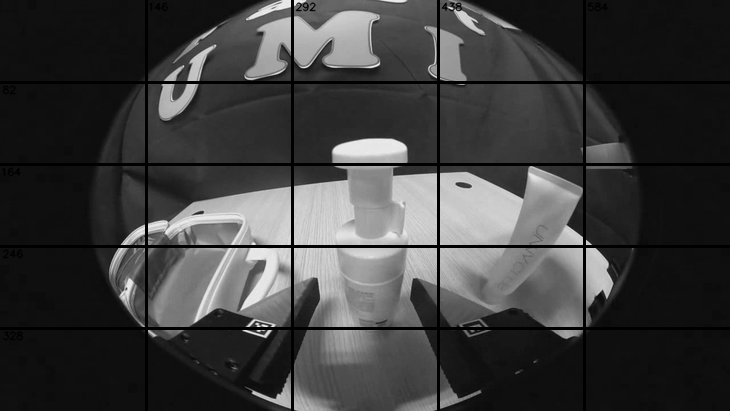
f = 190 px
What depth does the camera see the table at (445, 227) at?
Looks like 31.4 cm.
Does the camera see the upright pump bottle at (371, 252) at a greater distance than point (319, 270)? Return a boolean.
False
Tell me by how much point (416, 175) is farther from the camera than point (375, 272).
My estimate is 50.6 cm.
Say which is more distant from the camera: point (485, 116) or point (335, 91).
Point (485, 116) is more distant.
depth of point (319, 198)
Around 46.4 cm.
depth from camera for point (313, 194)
Roughly 49.1 cm.
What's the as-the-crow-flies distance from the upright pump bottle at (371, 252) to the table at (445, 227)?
About 26.2 cm apart.
